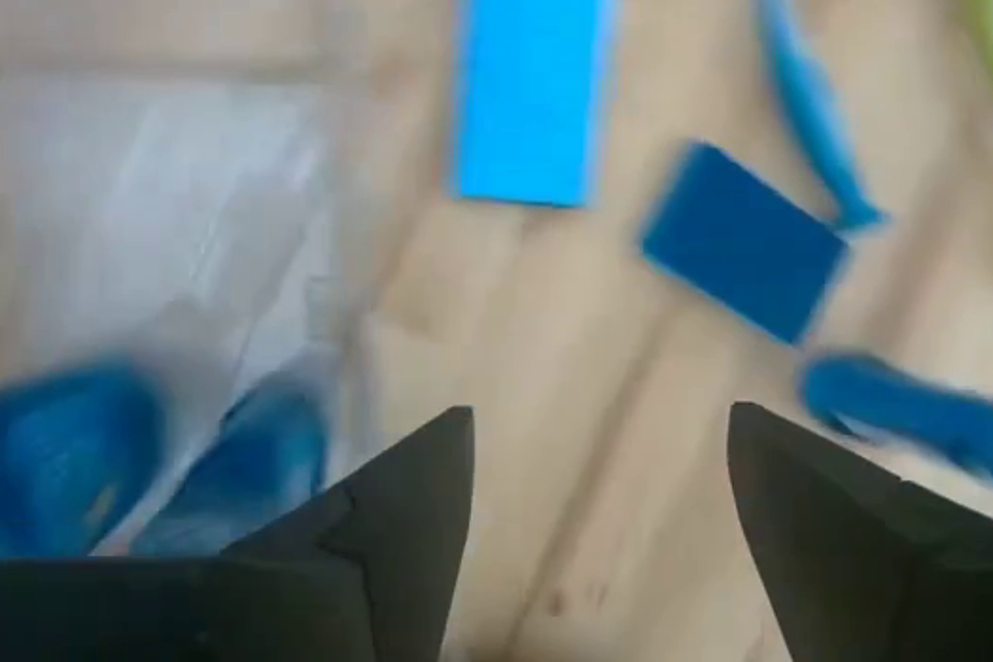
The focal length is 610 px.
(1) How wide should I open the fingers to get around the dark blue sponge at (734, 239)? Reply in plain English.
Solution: The real-world width of the dark blue sponge at (734, 239) is close to 6.4 centimetres.
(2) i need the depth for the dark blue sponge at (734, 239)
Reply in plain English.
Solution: The dark blue sponge at (734, 239) appears at a camera distance of 31.3 centimetres.
